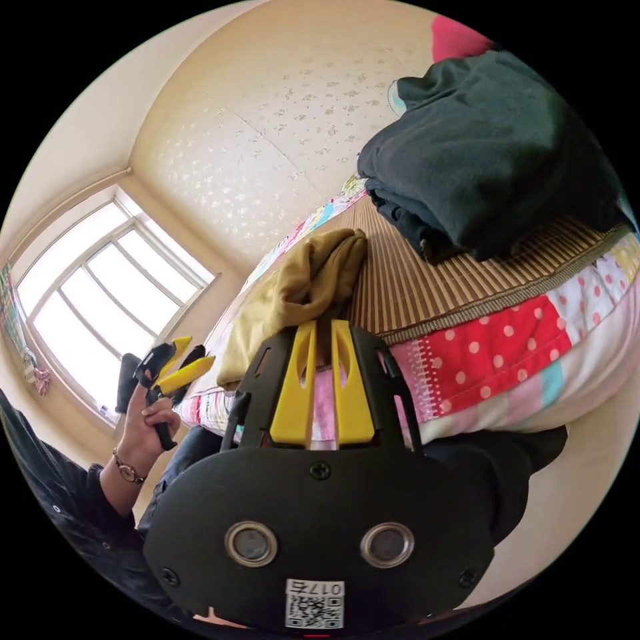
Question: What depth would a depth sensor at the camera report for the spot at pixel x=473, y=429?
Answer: 0.12 m.

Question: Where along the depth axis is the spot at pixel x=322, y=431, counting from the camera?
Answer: 0.21 m.

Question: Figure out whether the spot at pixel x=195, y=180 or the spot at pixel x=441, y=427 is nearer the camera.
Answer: The spot at pixel x=441, y=427.

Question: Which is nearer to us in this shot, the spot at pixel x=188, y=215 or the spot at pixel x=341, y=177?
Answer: The spot at pixel x=341, y=177.

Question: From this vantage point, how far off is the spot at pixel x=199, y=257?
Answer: 2.23 m.

